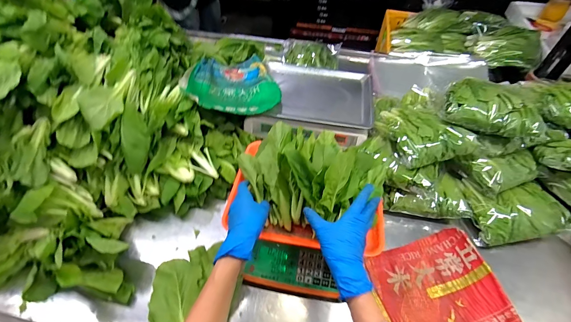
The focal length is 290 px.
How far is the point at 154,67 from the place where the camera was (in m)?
0.70

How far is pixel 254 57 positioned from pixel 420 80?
2.024ft

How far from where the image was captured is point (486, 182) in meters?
0.66

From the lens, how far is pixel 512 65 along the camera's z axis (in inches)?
43.49

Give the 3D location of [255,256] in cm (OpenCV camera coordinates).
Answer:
(-6.0, 19.0, 57.5)

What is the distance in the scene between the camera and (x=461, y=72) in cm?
111.7

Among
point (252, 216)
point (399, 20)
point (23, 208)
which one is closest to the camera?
point (252, 216)

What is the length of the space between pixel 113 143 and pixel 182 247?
266 millimetres

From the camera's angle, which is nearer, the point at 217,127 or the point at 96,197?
the point at 96,197

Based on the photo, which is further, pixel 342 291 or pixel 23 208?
pixel 23 208

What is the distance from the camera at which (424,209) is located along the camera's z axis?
675 mm

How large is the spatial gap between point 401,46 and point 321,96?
62.9 cm

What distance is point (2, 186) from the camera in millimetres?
529

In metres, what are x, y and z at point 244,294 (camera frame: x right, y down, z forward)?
(-0.081, 0.265, 0.578)

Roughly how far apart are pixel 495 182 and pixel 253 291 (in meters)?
0.59

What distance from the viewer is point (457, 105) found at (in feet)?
2.12

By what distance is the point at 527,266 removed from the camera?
63.8 cm

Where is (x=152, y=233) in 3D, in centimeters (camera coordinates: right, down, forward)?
(-30.3, 16.6, 65.8)

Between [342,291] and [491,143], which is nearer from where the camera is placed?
[342,291]

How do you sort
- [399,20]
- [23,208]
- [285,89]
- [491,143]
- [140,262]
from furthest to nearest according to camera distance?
1. [399,20]
2. [285,89]
3. [491,143]
4. [140,262]
5. [23,208]

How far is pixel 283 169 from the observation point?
51.6 centimetres

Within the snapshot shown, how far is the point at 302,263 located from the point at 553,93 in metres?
0.72

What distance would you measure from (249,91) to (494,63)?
0.98 meters
